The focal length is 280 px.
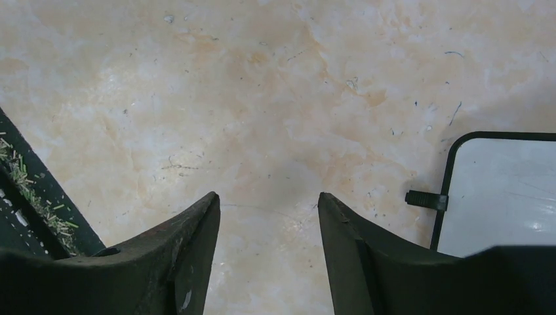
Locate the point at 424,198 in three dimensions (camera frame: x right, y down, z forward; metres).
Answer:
(0.123, 0.033, 0.237)

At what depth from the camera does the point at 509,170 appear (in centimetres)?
20.7

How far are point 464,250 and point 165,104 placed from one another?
0.906ft

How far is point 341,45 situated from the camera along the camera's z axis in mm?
255

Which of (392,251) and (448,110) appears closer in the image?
(392,251)

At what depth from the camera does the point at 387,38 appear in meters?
0.256

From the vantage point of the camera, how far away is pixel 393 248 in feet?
0.243

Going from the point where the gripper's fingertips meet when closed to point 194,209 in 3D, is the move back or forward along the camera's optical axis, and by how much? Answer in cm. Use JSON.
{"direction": "back", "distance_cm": 3.6}

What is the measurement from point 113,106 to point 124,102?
1.1cm

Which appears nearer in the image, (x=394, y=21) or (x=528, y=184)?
(x=528, y=184)

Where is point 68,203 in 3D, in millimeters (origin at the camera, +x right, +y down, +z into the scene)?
(-188, 40, 252)

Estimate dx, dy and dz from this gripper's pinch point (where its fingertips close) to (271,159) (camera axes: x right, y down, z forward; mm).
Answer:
(-2, -21, 106)

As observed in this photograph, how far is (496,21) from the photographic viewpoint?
260 mm

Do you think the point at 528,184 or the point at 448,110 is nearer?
the point at 528,184

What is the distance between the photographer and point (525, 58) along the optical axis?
0.262 m

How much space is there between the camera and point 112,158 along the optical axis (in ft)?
0.819

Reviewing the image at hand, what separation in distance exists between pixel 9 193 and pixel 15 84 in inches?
3.80

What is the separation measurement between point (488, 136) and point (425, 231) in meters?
0.099

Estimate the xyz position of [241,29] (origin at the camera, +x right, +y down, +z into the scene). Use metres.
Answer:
(-0.033, -0.116, 0.251)

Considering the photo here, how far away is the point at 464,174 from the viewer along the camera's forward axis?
0.230 meters

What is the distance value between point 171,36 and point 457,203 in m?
0.282

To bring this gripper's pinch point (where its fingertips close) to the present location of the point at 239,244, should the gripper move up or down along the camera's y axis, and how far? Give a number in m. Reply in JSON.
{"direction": "down", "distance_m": 0.056}

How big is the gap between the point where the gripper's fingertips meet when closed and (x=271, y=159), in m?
0.108

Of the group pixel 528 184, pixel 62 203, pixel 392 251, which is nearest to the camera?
pixel 392 251

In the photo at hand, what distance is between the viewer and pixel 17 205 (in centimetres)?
24.8

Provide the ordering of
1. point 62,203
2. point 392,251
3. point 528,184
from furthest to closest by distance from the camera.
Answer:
1. point 62,203
2. point 528,184
3. point 392,251

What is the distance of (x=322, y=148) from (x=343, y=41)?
98 mm
